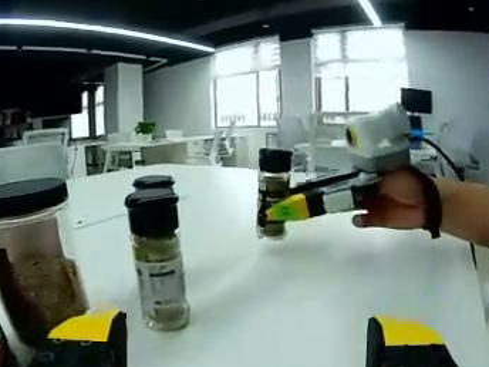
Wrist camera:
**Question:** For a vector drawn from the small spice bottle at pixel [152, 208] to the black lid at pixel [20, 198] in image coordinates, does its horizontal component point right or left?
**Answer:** left

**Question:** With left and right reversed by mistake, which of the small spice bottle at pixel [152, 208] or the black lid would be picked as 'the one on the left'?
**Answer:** the small spice bottle

